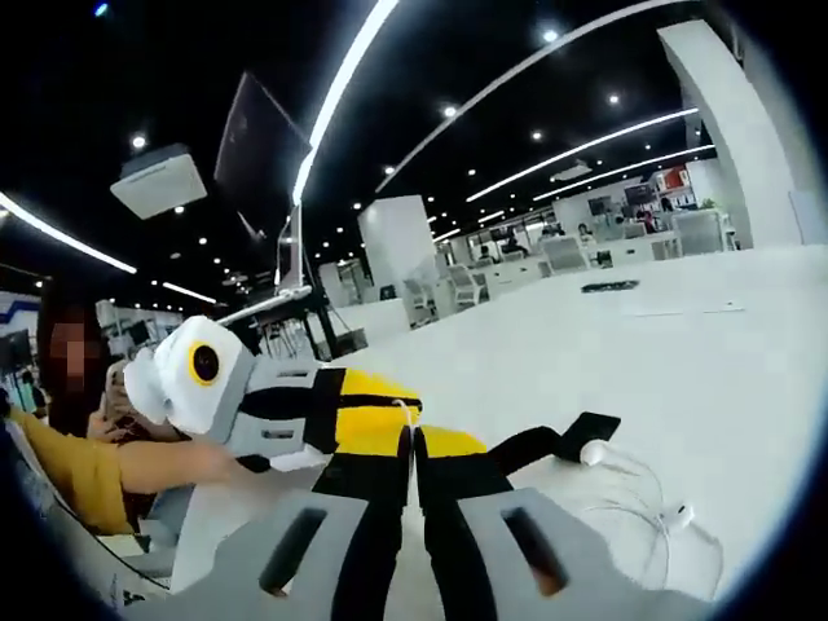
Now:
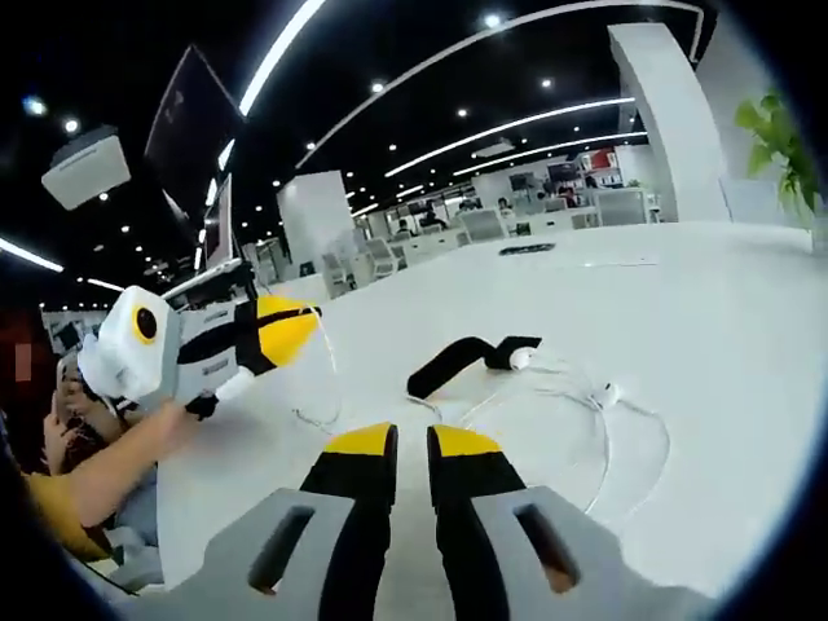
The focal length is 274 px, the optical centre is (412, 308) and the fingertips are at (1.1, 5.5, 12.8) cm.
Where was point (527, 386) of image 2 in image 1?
[595, 493]
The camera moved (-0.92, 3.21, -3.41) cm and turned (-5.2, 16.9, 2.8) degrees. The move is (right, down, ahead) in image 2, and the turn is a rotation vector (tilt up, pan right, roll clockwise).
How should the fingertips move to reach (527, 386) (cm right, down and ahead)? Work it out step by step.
Same point in image 1: (595, 493)
Lens distortion: too large to triangulate
Depth: about 16.7 cm
Right of the camera: about 7.7 cm
Down from the camera: about 5.2 cm
From the fingertips = (right, down, depth) - fingertips = (7.7, 5.2, 16.7) - (1.1, 5.5, 12.8) = (6.6, -0.3, 3.9) cm
Between the fingers? no
